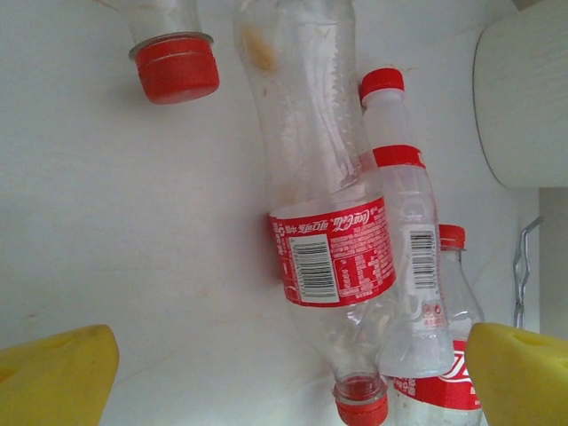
the red-label bottle seen at x=333, y=253 approach-axis distance ahead of gripper	6.6 cm
the red-label bottle seen at x=333, y=253 horizontal side vs hand	Right
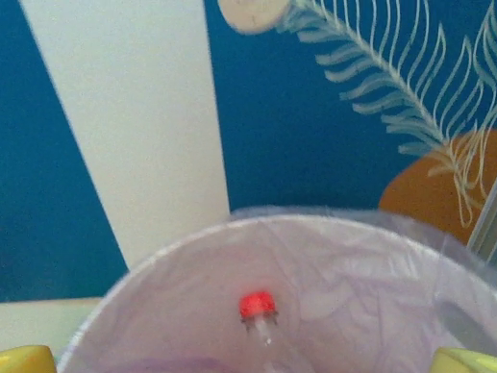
the lilac liner seen at x=172, y=318 approach-axis distance ahead of gripper	15.5 cm
the lilac liner seen at x=172, y=318 horizontal side vs hand	Left
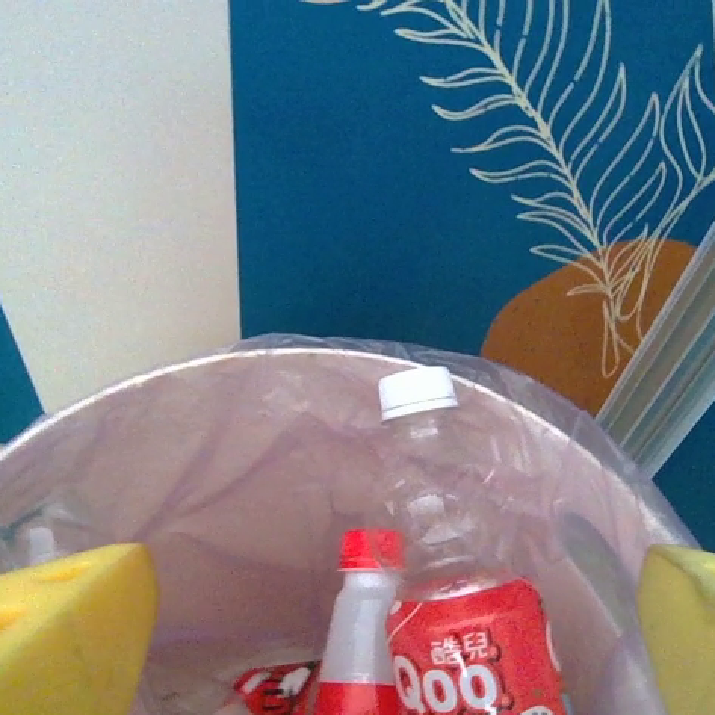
the white cap seen at x=430, y=513 approach-axis distance ahead of gripper	14.1 cm
the white cap seen at x=430, y=513 horizontal side vs hand	Right
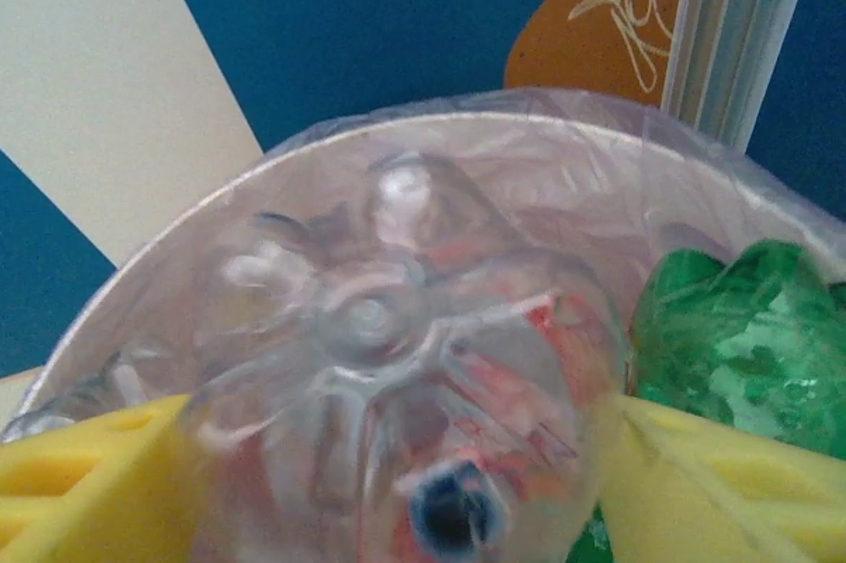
the green bottle seen at x=741, y=332 approach-axis distance ahead of gripper	2.4 cm
the green bottle seen at x=741, y=332 horizontal side vs hand	Right
